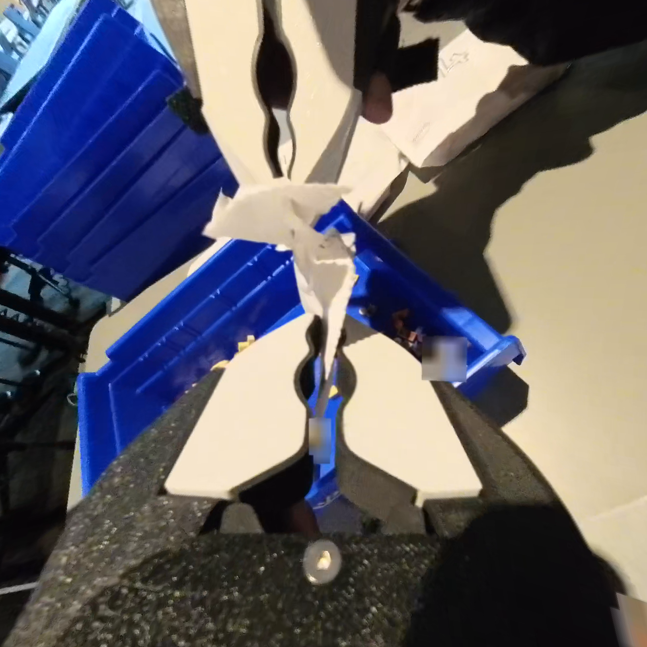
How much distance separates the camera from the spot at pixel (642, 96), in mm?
The camera is 290 mm from the spot at pixel (642, 96).

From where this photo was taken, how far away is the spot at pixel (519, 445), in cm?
Somewhere near 21.1 cm.

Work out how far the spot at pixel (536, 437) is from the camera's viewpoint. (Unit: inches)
It's roughly 8.3 in from the lens.

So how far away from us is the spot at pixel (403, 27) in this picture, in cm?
Close to 53.8 cm.

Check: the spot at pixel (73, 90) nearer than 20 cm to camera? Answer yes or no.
no

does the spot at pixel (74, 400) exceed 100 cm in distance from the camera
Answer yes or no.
yes

